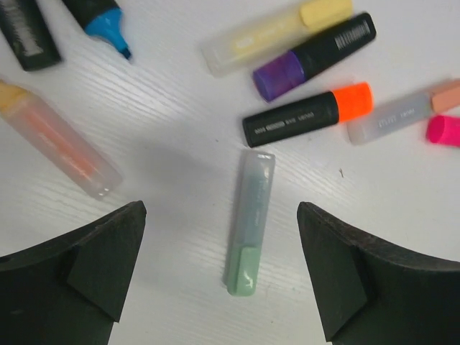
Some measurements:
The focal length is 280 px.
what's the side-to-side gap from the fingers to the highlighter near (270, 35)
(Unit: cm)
3.3cm to the right
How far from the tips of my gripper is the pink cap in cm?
about 21.5cm
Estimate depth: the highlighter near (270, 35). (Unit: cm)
about 19.5cm
